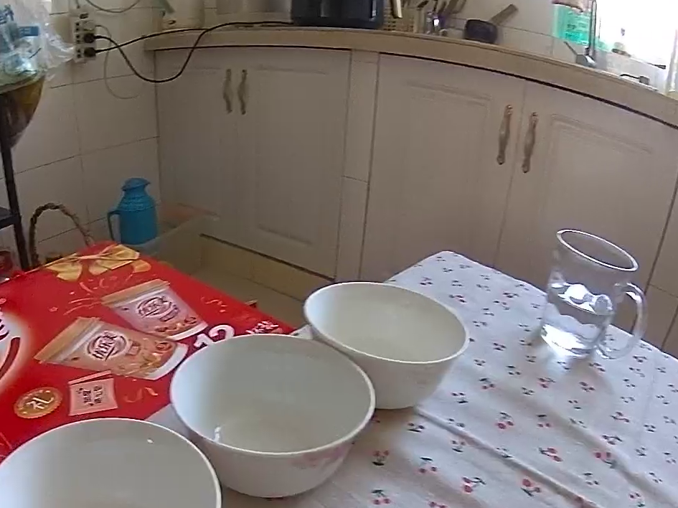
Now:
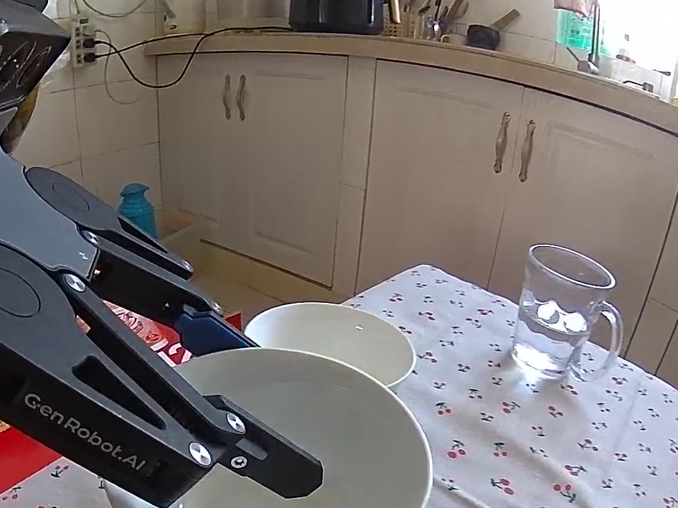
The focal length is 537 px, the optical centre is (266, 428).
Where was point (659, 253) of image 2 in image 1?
[660, 241]
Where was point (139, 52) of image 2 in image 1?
[139, 46]
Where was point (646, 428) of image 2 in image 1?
[668, 402]
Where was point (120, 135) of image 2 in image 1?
[120, 131]
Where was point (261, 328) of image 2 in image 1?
[315, 309]
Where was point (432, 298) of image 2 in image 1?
[460, 282]
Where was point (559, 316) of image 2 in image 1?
[587, 297]
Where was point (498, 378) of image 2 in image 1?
[531, 356]
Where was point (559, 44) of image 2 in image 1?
[556, 38]
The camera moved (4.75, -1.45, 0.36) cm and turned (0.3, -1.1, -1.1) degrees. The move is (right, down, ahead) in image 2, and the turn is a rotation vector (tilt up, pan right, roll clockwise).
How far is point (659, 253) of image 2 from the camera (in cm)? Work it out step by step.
Match in image 1: (660, 241)
Lens distortion: too large to triangulate
Estimated depth ≈ 84.4 cm
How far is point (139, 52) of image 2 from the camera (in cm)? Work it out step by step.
Match in image 1: (139, 46)
Lens distortion: too large to triangulate
Estimated depth ≈ 140.7 cm
